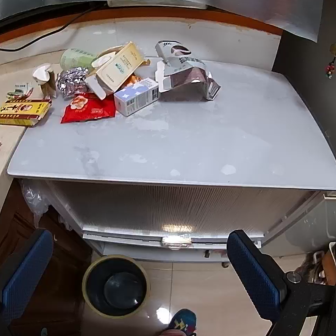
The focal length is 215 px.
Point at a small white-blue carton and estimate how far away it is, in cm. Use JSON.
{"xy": [137, 97], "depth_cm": 42.1}
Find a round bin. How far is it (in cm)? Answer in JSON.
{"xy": [116, 286], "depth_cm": 92.9}
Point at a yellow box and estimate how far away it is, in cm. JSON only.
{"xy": [21, 111], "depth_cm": 42.9}
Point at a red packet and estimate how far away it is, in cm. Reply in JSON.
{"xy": [88, 108], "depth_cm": 44.1}
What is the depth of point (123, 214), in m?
0.568
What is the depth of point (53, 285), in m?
0.601
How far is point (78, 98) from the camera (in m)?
0.454
